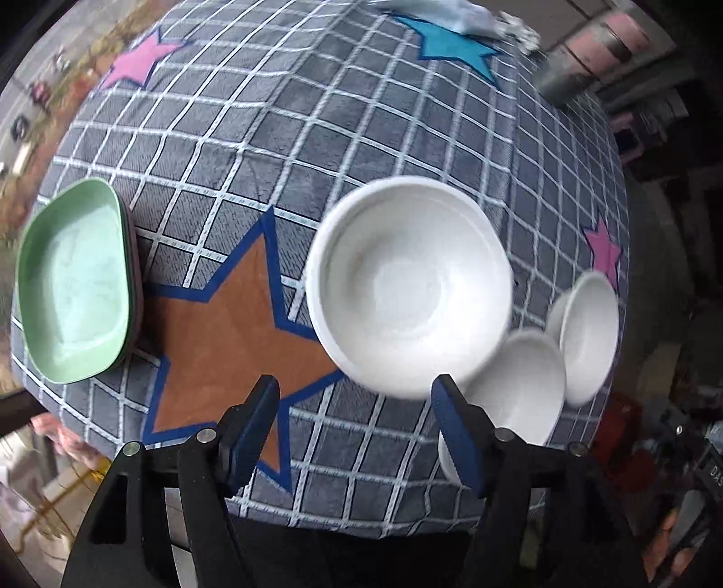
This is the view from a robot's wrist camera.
Tell me how far into the scene the surface at column 336, row 508 sits, measured from the camera. Roughly is fine. Use a full sentence. Answer: From the lens, the surface at column 336, row 508 is about 19 centimeters away.
Tell me how far into the scene the surface at column 237, row 426 sits, measured from the camera. Roughly is fine. Use a full sentence. Answer: From the lens, the surface at column 237, row 426 is about 7 centimeters away.
Tell me how far into the scene the surface at column 300, row 286 sits, measured from the camera. Roughly is fine. Use a full sentence. Answer: From the lens, the surface at column 300, row 286 is about 19 centimeters away.
Tell me how far into the scene the surface at column 527, row 288 sits, measured from the camera. Roughly is fine. Use a full sentence. Answer: From the lens, the surface at column 527, row 288 is about 23 centimeters away.
Tell me how far into the scene the surface at column 281, row 207 sits, measured from the camera. Roughly is fine. Use a full sentence. Answer: From the lens, the surface at column 281, row 207 is about 18 centimeters away.
Tell me how far into the scene the surface at column 350, row 285 sits, measured from the camera. Roughly is fine. Use a full sentence. Answer: From the lens, the surface at column 350, row 285 is about 17 centimeters away.
